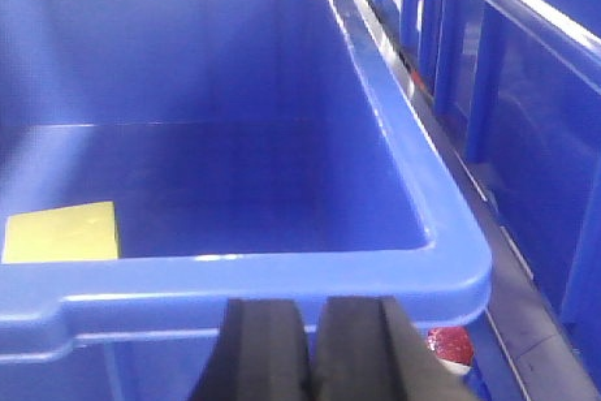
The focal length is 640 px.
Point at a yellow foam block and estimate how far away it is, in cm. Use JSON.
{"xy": [73, 233], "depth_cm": 38.1}
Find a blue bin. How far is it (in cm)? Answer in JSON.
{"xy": [582, 98], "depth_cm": 35.2}
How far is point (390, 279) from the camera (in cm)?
17.7
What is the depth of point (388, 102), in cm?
29.3
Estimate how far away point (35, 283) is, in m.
0.169
